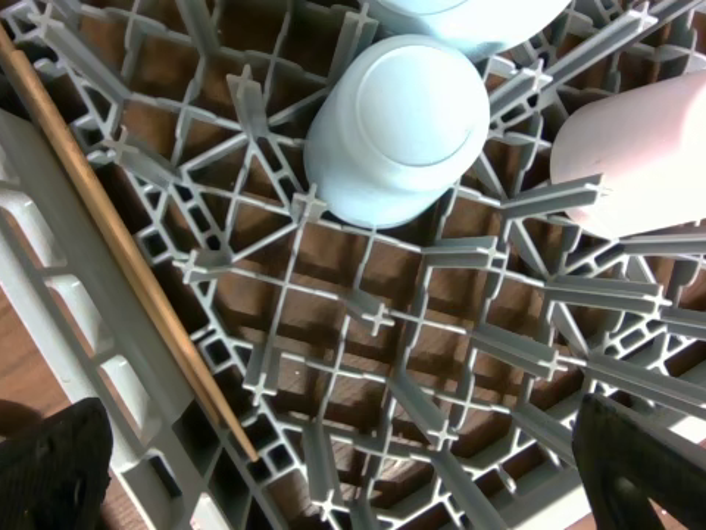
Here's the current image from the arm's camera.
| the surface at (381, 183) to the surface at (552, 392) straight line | 0.198 m |
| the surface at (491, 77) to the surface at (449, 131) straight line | 0.120 m |
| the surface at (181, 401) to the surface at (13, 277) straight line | 0.100 m |
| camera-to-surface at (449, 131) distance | 0.172 m |
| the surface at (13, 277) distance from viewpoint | 0.161 m |
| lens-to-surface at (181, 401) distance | 0.231 m |
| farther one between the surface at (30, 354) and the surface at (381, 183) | the surface at (30, 354) |
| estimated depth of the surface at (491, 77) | 0.269 m |
